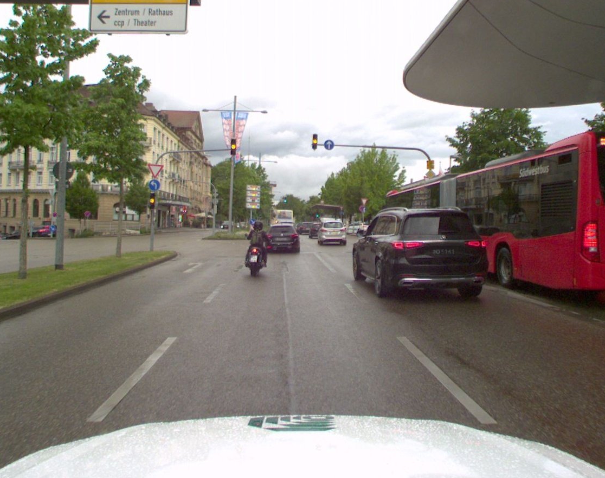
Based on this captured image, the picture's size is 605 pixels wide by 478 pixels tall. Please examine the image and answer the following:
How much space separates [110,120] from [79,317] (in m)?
13.4

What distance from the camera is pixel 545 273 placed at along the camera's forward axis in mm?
10323

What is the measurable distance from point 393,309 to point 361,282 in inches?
152

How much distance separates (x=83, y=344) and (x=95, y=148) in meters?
14.3

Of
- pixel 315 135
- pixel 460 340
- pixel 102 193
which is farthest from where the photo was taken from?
pixel 102 193

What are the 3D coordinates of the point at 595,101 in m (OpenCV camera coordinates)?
(14.53, -6.79, 26.47)

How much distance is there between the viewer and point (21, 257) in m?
13.4

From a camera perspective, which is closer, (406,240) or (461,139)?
(406,240)

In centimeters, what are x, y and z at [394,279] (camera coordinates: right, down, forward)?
(167, 73, 974)

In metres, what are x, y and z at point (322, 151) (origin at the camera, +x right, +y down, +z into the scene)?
(1.08, -4.91, 29.69)

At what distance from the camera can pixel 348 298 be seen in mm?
10439

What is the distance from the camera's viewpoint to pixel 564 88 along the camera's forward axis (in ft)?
73.5

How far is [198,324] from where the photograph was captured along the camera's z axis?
25.7ft

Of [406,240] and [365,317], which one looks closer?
[365,317]

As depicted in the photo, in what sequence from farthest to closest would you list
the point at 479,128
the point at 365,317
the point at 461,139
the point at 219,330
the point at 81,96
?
the point at 461,139 → the point at 479,128 → the point at 81,96 → the point at 365,317 → the point at 219,330

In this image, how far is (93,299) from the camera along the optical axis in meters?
10.6

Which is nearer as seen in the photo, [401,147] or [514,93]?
[514,93]

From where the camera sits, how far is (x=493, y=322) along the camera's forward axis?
7.93 m

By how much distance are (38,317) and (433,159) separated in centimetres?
2519

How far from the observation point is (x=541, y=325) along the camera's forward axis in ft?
25.1

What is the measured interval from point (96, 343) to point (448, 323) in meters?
4.90

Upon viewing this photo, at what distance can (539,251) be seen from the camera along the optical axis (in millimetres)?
10559

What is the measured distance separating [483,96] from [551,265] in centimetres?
1616
